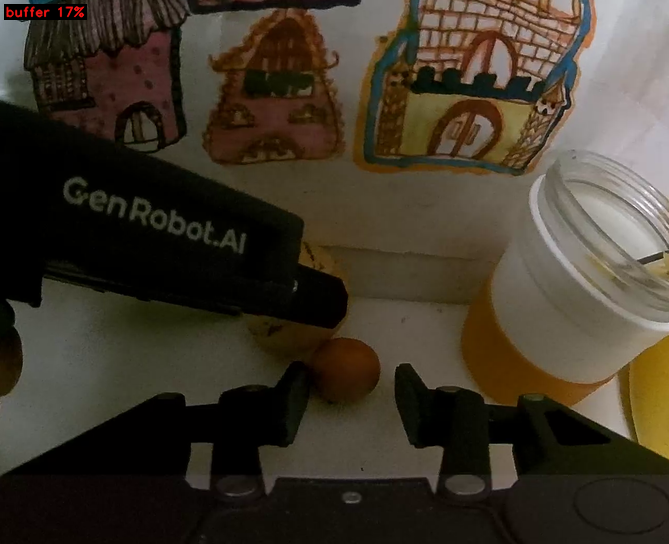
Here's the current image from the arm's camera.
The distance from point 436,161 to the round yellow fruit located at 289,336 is 9.2 cm.
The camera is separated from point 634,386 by 16.2 cm.
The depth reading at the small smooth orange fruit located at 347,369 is 15.4 cm.
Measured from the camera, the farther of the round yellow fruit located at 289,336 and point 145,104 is the round yellow fruit located at 289,336.
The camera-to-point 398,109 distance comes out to 12.8 cm.
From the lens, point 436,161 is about 14.5 cm away.
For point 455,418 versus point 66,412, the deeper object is point 66,412.
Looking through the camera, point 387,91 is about 12.2 cm away.
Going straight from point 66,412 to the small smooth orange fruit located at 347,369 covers 13.3 cm.
